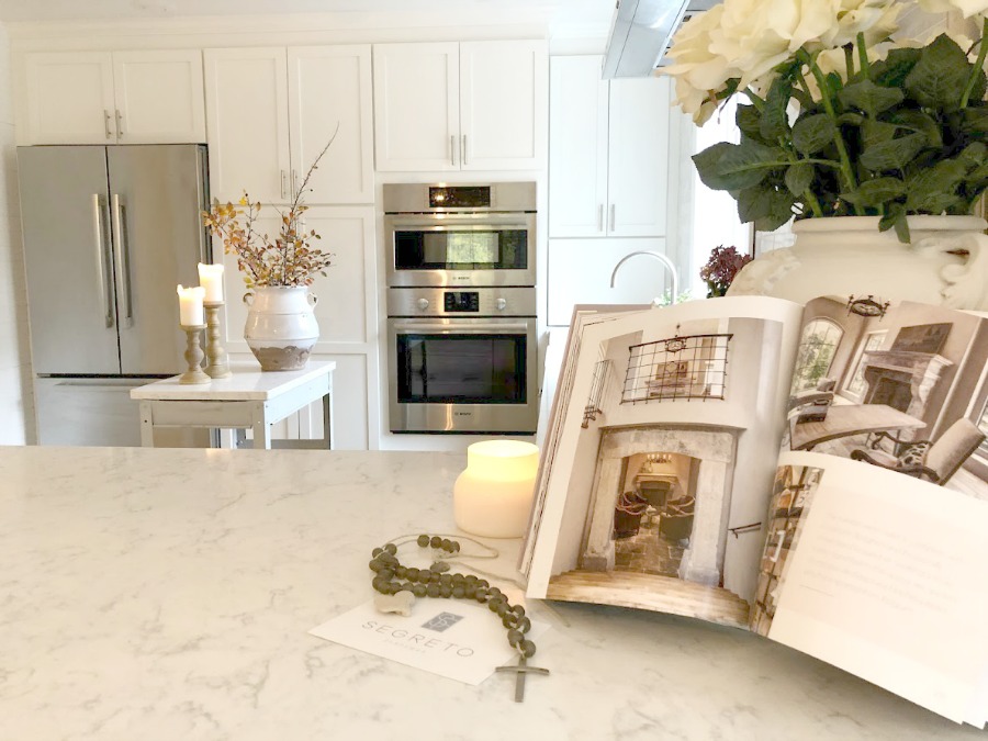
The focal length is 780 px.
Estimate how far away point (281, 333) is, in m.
2.79
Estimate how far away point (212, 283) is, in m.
2.64
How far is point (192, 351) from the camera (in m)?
2.59
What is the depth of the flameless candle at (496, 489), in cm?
71.3
